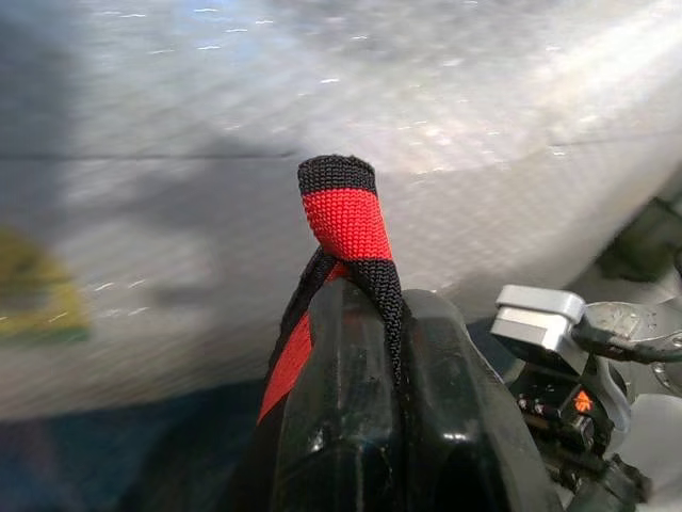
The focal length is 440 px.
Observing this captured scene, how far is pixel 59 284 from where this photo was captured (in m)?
0.182

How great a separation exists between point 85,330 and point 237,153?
119mm

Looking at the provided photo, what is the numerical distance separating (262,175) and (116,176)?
5.7 centimetres

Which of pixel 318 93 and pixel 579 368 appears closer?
pixel 318 93

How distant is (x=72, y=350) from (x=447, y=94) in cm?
22.4

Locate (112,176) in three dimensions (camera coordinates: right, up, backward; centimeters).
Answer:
(-8.9, 2.9, -15.8)

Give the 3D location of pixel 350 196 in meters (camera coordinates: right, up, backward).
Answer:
(0.000, 0.011, -0.083)

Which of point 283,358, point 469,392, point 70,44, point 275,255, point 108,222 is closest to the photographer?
point 469,392

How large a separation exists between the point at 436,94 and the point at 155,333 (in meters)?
0.187

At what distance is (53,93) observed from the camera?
0.135 meters

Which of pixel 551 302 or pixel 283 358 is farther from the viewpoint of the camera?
pixel 551 302

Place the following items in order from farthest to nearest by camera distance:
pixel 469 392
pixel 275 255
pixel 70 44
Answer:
pixel 275 255 > pixel 70 44 > pixel 469 392

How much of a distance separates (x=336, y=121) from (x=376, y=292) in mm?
124

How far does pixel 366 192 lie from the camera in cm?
8.6

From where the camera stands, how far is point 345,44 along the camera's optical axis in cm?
16.6

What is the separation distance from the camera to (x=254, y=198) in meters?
0.190

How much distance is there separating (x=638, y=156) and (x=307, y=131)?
0.278 metres

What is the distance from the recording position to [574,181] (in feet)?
0.981

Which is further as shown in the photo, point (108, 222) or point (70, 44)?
point (108, 222)

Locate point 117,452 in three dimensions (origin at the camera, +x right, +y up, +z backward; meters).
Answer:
(-0.169, -0.144, -0.305)

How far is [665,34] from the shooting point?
0.244m

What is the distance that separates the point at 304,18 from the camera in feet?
0.508

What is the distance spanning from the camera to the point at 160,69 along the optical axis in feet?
0.475
